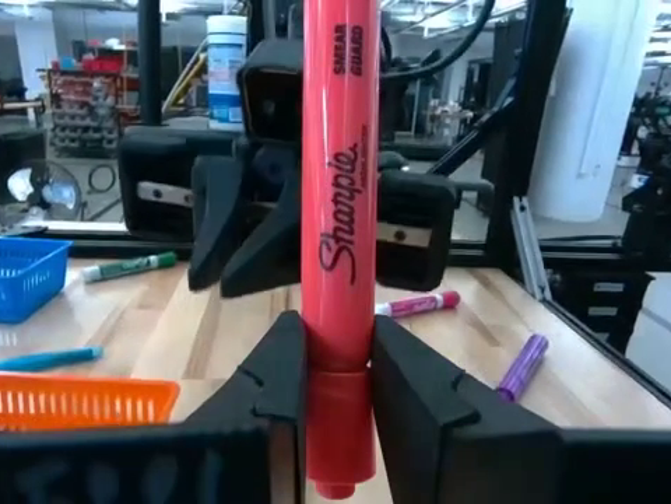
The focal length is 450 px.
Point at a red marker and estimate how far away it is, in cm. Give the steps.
Location: (338, 238)
Edges: (301, 249), (375, 250)
Size in the image = sqrt((375 - 301)**2 + (250 - 249)**2) = 74 px
Physical size ~ 1.6 cm
Depth = focal length * physical size / size in the image = 450 * 1.6 / 74 = 9.7 cm
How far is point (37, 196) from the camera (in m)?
2.951
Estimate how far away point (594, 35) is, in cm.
339.0
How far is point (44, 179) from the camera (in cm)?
306.8
